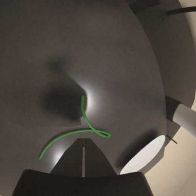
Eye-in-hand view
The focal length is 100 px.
Prompt: how far up or down should you move the gripper, in its own frame, to line up on the plate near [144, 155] in millimeters? Return JSON. Positive means up.
Response: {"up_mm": -227}

Prompt: The gripper needs to line up with the plate; what side-to-side move does that take in millimeters? Return JSON. Use signs: + is right.
Response: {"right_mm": 256}

Prompt: Please estimate how far the plate lies ahead of the gripper tips along its pointing axis. [millimeters] Return JSON.
Response: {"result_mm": 107}

